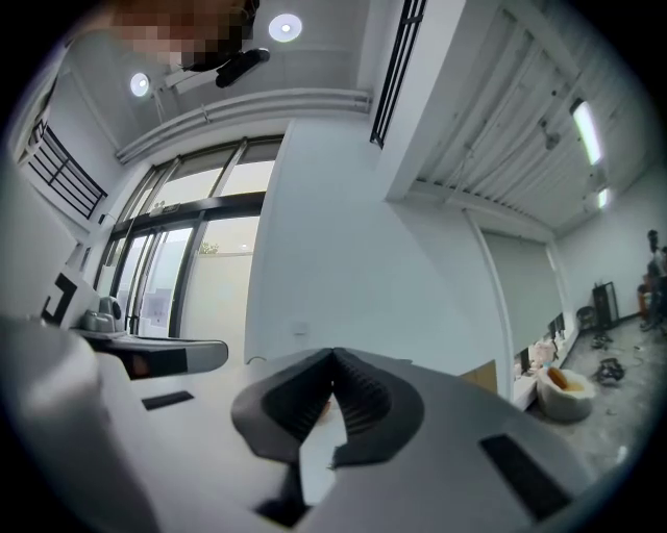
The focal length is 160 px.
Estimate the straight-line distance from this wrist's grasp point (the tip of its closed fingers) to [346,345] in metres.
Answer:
0.964

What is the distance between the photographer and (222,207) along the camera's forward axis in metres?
1.557

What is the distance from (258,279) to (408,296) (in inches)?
43.53

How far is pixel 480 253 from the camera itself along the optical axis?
4.547 feet

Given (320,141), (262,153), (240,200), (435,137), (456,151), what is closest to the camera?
(435,137)

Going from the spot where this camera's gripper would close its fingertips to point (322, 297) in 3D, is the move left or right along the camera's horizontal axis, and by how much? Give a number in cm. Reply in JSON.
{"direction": "left", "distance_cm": 7.8}

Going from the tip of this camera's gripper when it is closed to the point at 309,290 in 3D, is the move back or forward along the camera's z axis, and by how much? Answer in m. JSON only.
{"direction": "forward", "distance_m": 0.966}

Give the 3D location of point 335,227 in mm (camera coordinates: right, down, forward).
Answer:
(1, -347, 1283)

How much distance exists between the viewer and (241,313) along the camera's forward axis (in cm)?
120.2

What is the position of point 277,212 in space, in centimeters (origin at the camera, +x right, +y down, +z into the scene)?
(-50.3, -49.5, 129.4)

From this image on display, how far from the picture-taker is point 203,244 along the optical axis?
57.17 inches

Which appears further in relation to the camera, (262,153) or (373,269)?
(262,153)

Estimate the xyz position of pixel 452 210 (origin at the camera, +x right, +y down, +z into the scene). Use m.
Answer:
(1.424, -0.705, 1.572)

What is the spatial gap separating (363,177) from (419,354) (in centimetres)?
176.0

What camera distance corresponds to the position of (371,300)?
1.083 meters

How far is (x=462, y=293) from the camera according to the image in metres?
1.172

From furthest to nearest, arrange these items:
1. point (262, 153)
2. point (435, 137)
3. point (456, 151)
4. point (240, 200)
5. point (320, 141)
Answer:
point (262, 153), point (320, 141), point (240, 200), point (456, 151), point (435, 137)

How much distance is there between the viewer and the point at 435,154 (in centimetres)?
121.0

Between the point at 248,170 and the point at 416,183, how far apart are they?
2387 millimetres

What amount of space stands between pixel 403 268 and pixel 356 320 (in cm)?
56.6

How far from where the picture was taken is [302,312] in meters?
1.015

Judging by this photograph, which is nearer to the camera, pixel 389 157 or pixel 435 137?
pixel 435 137

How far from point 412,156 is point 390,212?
536 millimetres

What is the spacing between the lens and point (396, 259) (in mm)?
1224

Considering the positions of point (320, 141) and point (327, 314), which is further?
point (320, 141)

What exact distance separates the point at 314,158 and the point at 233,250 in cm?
139.2

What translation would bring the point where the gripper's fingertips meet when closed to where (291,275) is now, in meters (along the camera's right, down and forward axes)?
(-0.306, -0.007, 0.996)
